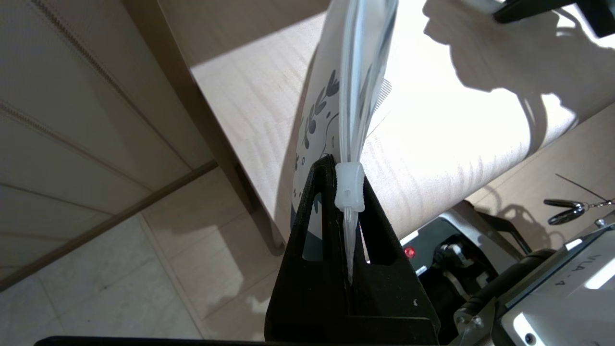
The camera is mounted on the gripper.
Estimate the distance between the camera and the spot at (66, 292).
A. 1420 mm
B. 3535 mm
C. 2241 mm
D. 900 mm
D. 900 mm
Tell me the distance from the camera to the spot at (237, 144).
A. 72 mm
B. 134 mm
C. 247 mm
C. 247 mm
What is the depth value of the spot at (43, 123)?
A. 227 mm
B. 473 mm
B. 473 mm
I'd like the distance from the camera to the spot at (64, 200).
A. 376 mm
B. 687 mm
B. 687 mm
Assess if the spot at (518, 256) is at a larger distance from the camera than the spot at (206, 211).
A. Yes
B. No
B. No
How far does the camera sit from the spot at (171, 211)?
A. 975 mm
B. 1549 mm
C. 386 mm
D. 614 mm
A. 975 mm
